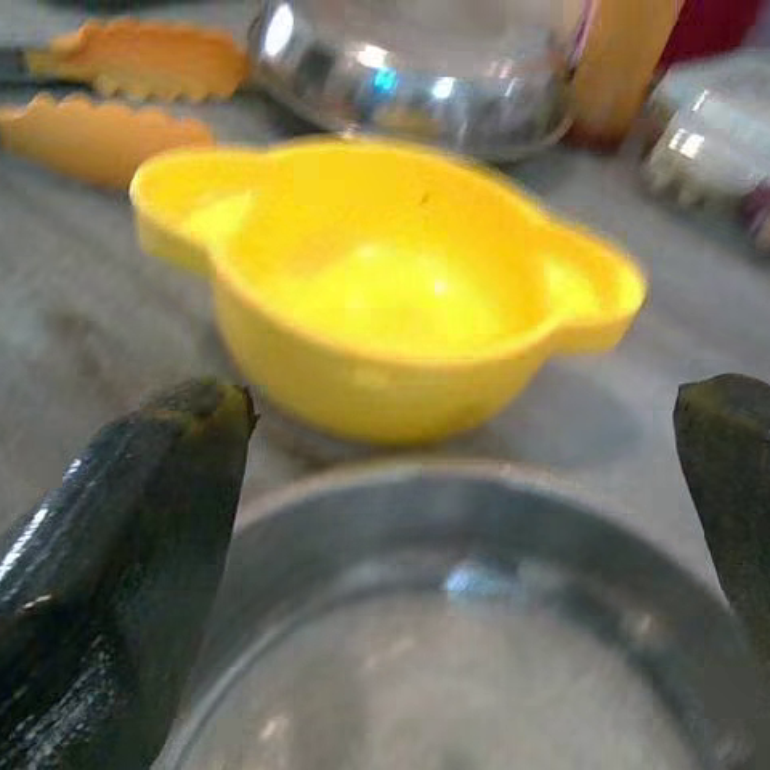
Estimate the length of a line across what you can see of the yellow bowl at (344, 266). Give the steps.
Physical size ≈ 11.4 cm
Edges: (153, 157), (533, 375)
Size in the image = √((533 − 153)² + (375 − 157)²) = 438 px
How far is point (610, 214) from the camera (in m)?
0.330
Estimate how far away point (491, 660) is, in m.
0.153
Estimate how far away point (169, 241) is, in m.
0.159
